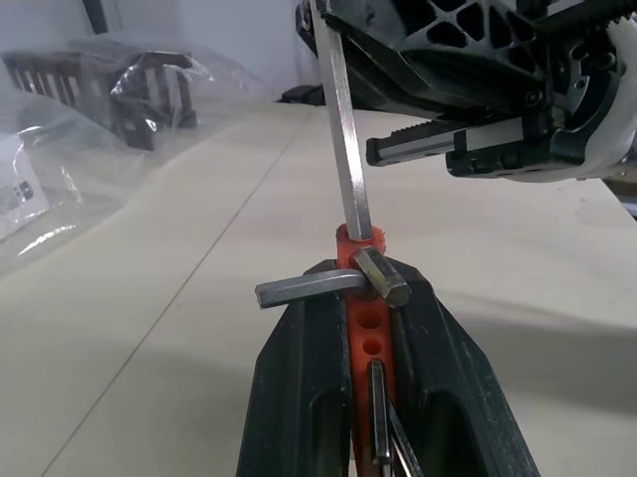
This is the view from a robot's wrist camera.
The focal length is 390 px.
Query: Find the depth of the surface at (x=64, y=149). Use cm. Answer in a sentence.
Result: I'd estimate 35.2 cm.
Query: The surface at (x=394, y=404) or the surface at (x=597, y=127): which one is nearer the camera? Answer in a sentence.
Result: The surface at (x=394, y=404) is the nearer one.
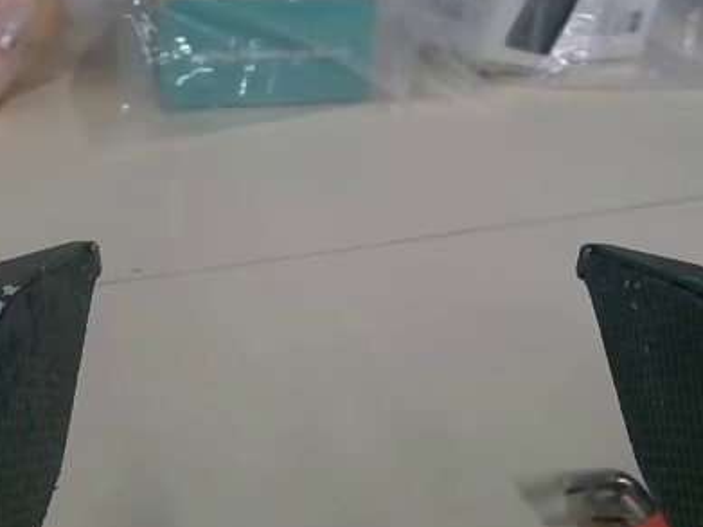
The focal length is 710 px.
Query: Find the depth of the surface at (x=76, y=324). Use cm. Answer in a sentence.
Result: I'd estimate 8.9 cm.
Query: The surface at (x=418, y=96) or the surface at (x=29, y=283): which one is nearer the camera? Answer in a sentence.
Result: The surface at (x=29, y=283) is the nearer one.
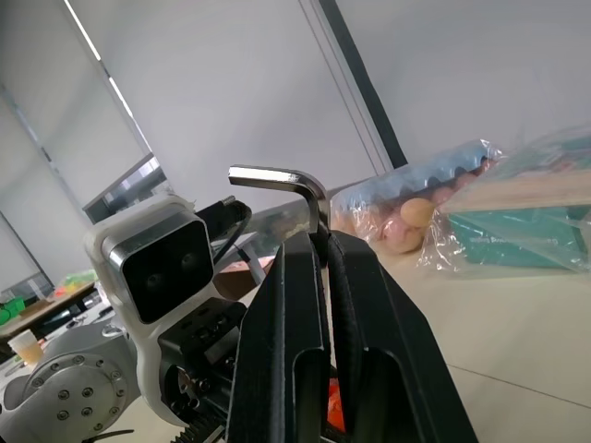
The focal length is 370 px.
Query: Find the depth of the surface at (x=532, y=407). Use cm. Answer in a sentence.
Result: I'd estimate 23.3 cm.
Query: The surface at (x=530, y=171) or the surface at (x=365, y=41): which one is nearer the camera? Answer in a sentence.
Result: The surface at (x=530, y=171) is the nearer one.
